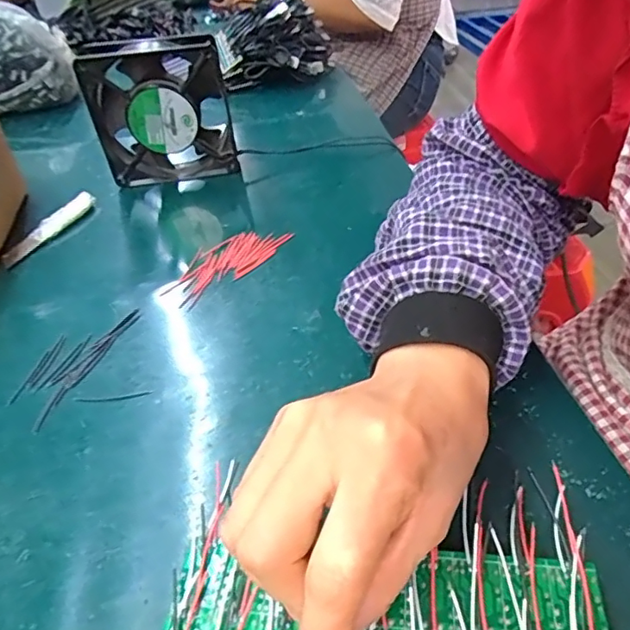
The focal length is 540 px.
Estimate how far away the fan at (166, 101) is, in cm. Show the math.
Endpoints: (142, 39), (169, 182)
Physical size ≈ 13.6 cm
Size in pixels = √((169 - 142)² + (182 - 39)²) = 146 px
Distance = focal length · physical size / size in pixels = 540 · 13.6 / 146 = 50.3 cm
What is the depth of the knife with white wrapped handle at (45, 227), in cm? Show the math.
Endpoints: (2, 262), (94, 196)
Physical size ≈ 9.8 cm
Size in pixels = √((94 - 2)² + (262 - 196)²) = 113 px
Distance = focal length · physical size / size in pixels = 540 · 9.8 / 113 = 46.8 cm
